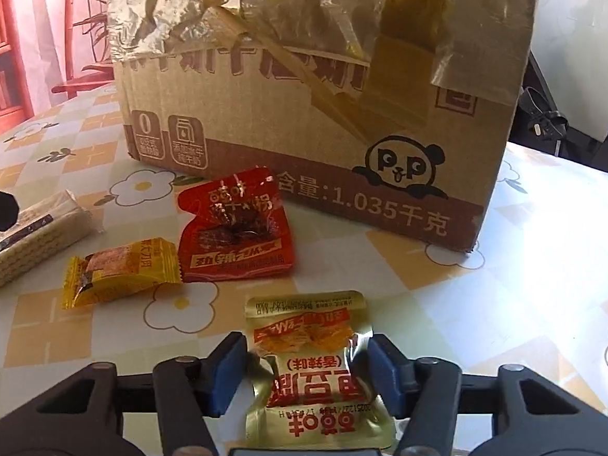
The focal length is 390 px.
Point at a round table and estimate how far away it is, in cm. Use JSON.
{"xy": [568, 302], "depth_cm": 19.1}
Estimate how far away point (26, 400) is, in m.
0.14
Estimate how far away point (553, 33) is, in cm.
97.1
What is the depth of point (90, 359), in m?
0.16
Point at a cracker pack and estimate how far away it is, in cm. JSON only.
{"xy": [28, 242], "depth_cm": 20.1}
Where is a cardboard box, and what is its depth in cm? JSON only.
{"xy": [308, 124], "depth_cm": 21.9}
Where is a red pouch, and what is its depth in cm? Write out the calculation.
Pixel: (238, 237)
Opposite edges: (181, 235), (286, 218)
Size in the image = √((286 - 181)² + (235 - 218)²) = 106 px
Real size ≈ 6.5 cm
Distance = focal length · real size / size in the image = 390 · 6.5 / 106 = 23.9 cm
